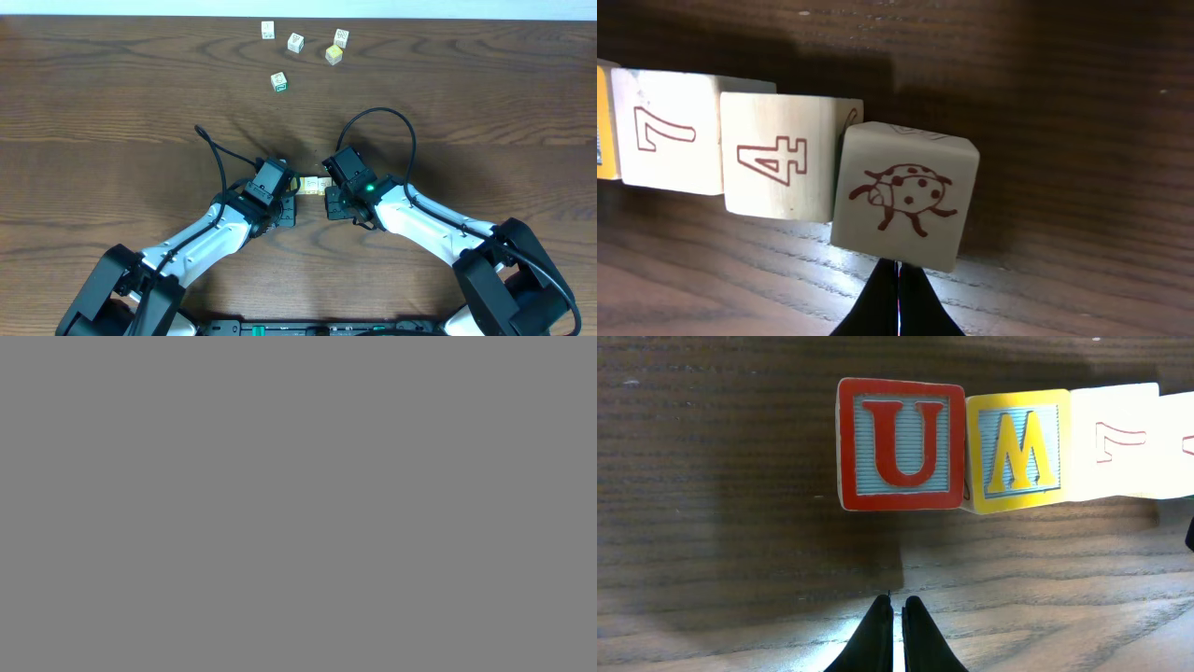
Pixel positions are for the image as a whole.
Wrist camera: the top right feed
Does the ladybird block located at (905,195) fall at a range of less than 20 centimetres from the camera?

Yes

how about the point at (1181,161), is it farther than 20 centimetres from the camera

No

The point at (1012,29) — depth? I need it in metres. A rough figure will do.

0.09 metres

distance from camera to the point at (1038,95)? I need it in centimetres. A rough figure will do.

9 centimetres

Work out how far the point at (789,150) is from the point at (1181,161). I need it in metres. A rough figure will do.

0.11 metres

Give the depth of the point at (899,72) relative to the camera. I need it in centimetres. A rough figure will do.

9 centimetres

